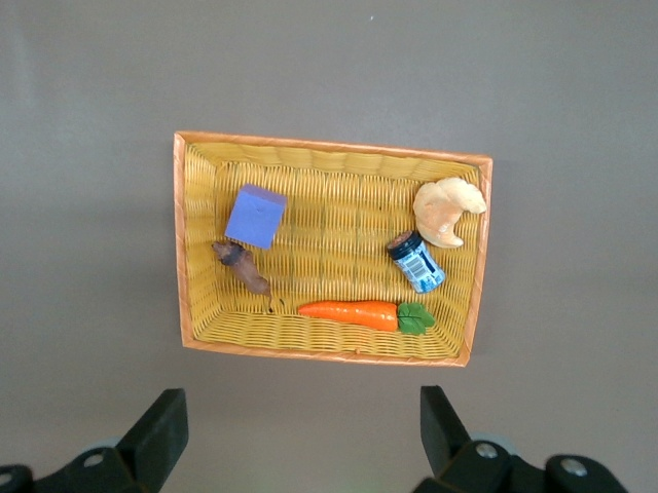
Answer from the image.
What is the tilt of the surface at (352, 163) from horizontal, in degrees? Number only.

67

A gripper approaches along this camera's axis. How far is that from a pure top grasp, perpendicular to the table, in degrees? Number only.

11

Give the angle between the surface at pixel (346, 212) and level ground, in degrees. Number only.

2

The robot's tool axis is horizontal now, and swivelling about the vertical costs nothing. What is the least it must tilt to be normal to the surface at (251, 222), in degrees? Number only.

85

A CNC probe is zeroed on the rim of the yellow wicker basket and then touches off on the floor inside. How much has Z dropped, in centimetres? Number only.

7

